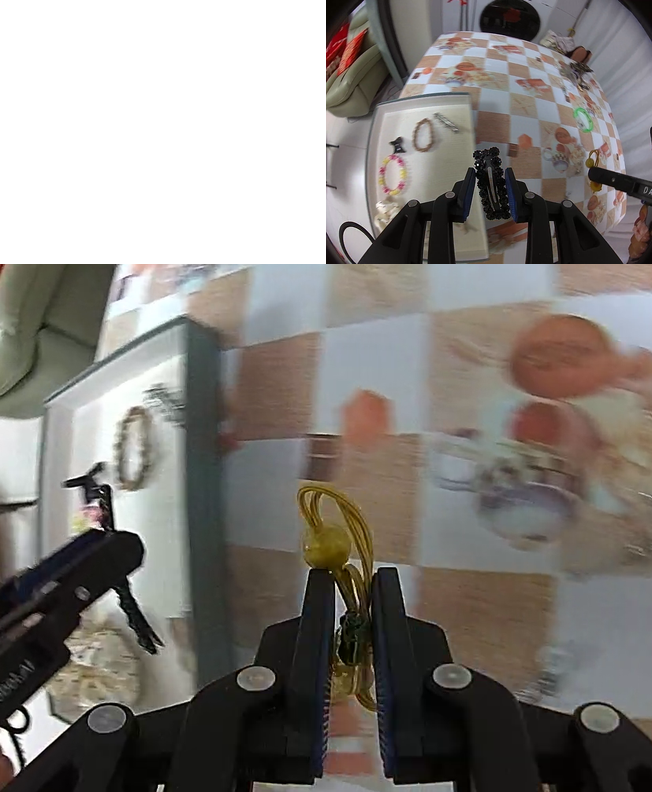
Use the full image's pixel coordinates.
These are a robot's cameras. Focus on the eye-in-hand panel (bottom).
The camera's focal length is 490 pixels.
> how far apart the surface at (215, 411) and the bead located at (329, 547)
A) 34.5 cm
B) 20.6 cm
B) 20.6 cm
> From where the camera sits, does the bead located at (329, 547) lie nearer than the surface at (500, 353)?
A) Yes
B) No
A) Yes
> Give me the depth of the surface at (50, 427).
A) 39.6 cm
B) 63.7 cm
A) 39.6 cm
